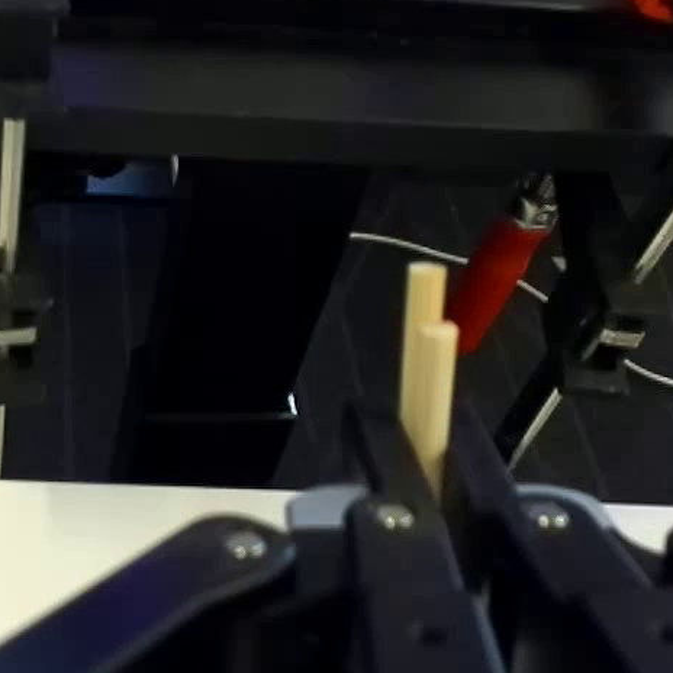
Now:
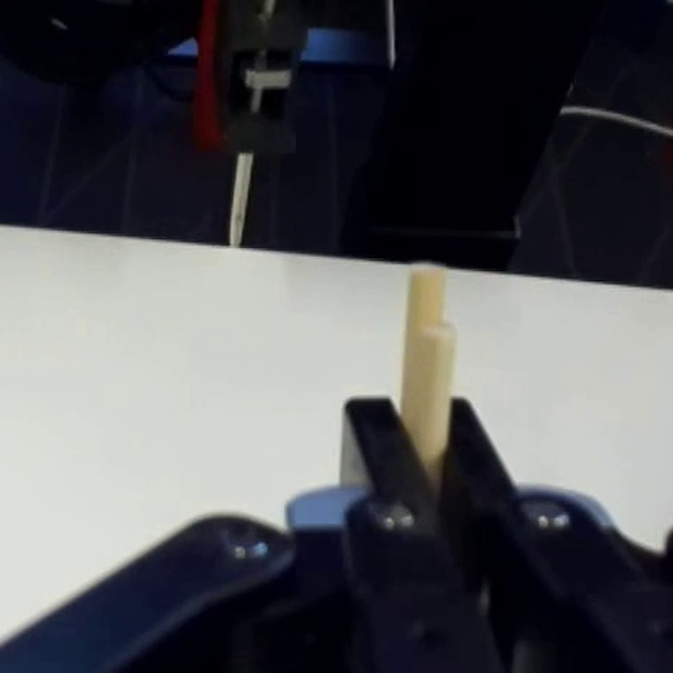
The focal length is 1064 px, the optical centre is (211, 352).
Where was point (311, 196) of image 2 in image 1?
[105, 328]
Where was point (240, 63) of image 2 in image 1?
out of view
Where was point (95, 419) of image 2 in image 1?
out of view
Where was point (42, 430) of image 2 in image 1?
out of view
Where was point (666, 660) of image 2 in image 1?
on the gripper
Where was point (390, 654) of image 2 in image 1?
on the gripper
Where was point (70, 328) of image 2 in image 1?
out of view
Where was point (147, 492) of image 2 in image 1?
out of view
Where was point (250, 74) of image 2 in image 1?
out of view
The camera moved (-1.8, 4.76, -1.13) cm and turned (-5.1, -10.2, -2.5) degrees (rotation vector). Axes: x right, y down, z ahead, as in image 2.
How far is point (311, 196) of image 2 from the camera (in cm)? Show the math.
Match in image 1: (105, 328)
Lens distortion: small
Without the rotation = (105, 328) rotated by (5.1, 10.2, 2.5) degrees = (298, 232)
Shift in y = 232 - 196 = 36 px
Pixels from centre = 232 - 352 = -120 px
Depth = (focal length · move down - pixels from centre · move ahead) / shift = (1064 · 4.76 - (-120) · (-1.13)) / 36 = (5064.64 - 135.6) / 36 = 4929.04 / 36 = 136.9 cm
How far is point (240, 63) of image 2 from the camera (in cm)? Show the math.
Match in image 1: out of view, so can't triangulate
Depth by eye ≈ 31.7 cm
